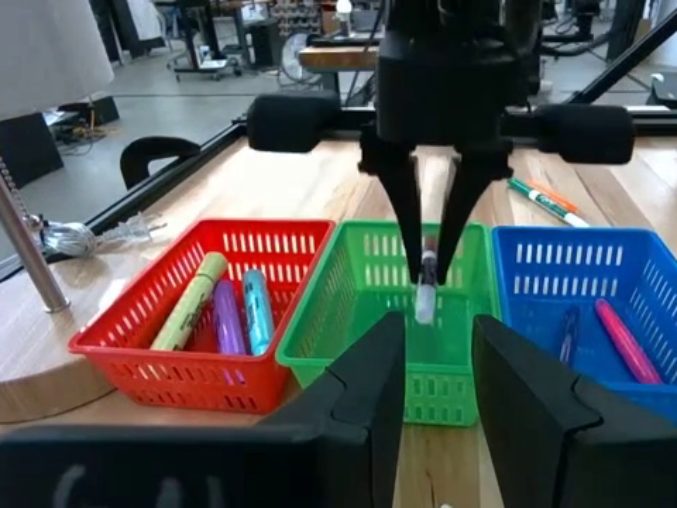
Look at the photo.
- The blue bin seen at column 628, row 318 would vanish from the frame earliest under a pan in which direction, left or right?
A. left
B. right
- A
- The blue bin seen at column 628, row 318 never gets reached by a sideways scan starting at the image centre if the scan goes which way, right or left?
A. left
B. right
- A
- If someone blew on the red bin seen at column 206, row 318 from the side facing away from the middle of the photo, which way would it drift in the image, left or right?
A. right
B. left
- A
